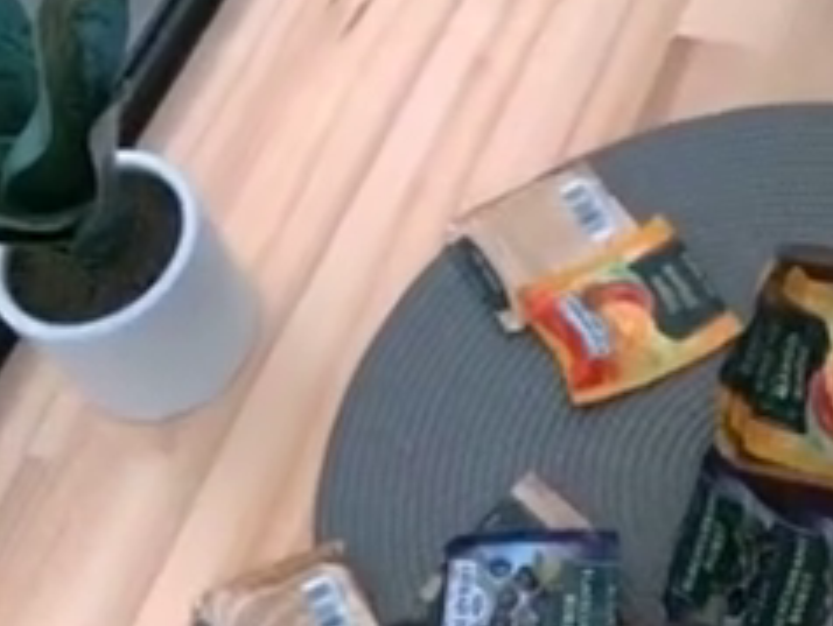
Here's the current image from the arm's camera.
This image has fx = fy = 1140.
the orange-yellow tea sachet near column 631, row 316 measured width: 72 mm
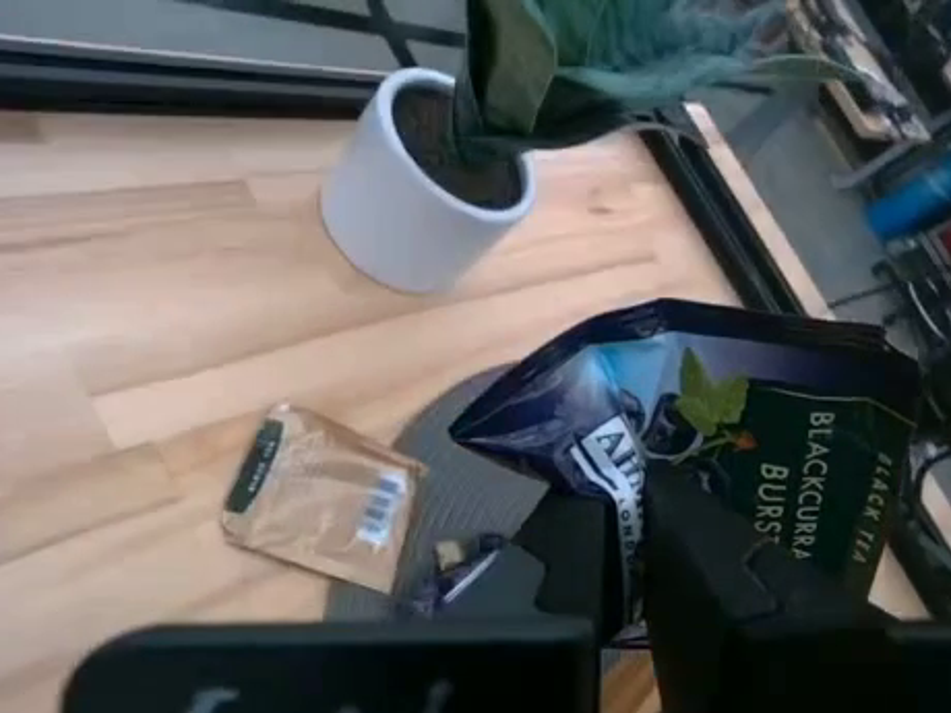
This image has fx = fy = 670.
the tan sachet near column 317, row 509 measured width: 72 mm
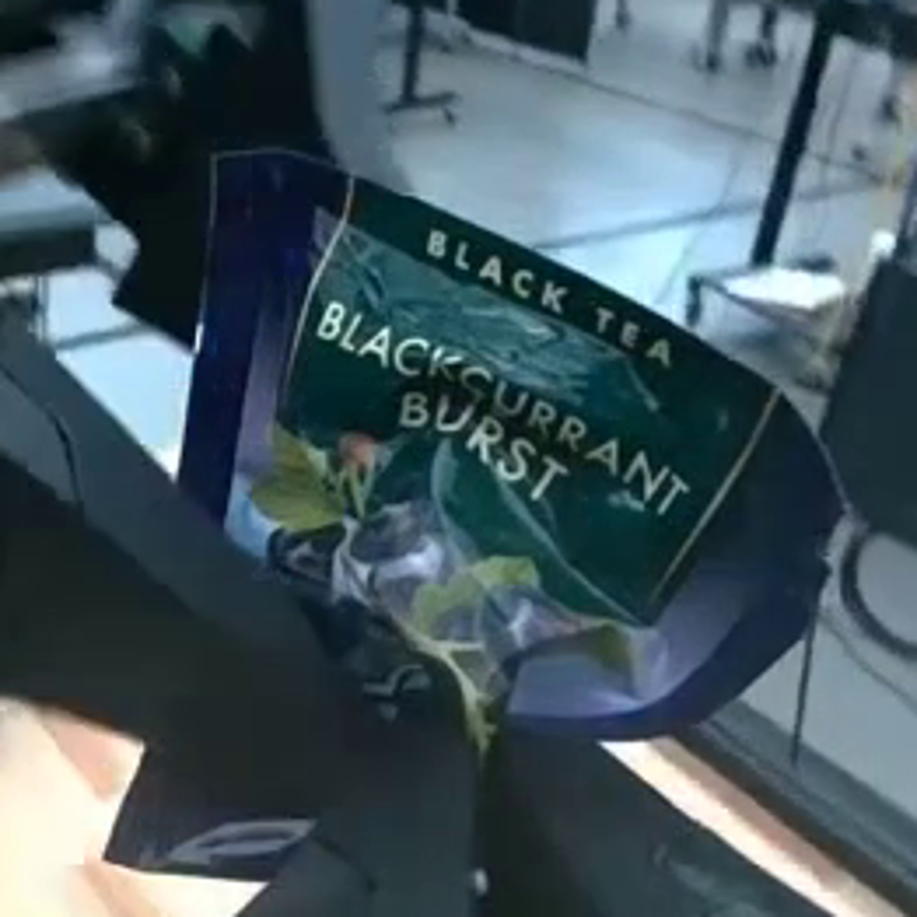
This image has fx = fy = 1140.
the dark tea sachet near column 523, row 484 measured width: 47 mm
